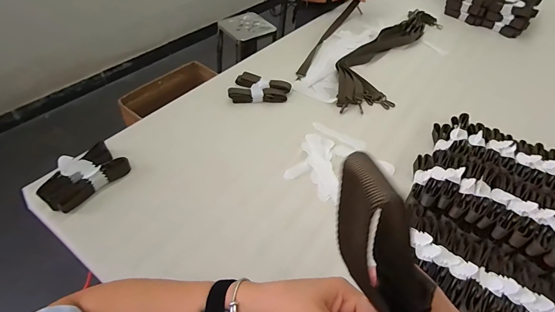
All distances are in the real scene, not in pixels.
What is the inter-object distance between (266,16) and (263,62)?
1687 mm

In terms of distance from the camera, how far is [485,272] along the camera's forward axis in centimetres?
67.4

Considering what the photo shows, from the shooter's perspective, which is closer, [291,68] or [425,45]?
[291,68]

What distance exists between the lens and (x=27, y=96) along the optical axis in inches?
79.51

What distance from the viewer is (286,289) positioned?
28.7 centimetres

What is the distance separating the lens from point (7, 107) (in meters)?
2.006

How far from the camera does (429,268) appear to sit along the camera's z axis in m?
0.686

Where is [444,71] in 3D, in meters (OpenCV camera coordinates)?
(0.720, -0.365, 1.338)

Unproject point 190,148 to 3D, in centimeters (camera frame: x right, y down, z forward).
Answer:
(-25.2, -2.3, 89.8)

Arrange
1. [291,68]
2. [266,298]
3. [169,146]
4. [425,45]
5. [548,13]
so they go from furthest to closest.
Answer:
[548,13]
[425,45]
[291,68]
[169,146]
[266,298]

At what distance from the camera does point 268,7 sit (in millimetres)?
2675

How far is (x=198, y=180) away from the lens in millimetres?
815

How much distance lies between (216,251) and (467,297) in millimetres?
557

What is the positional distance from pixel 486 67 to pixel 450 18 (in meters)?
0.508

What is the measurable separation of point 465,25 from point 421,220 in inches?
55.99

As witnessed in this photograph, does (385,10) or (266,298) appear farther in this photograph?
(385,10)

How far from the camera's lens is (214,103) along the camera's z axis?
103.7 centimetres

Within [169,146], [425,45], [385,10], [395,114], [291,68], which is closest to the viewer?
[169,146]

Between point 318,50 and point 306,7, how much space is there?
1.565 feet

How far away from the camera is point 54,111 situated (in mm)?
2103

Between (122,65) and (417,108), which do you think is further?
(122,65)

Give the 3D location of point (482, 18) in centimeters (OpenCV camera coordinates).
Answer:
(109.1, -73.4, 165.7)

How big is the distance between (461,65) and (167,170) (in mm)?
1316
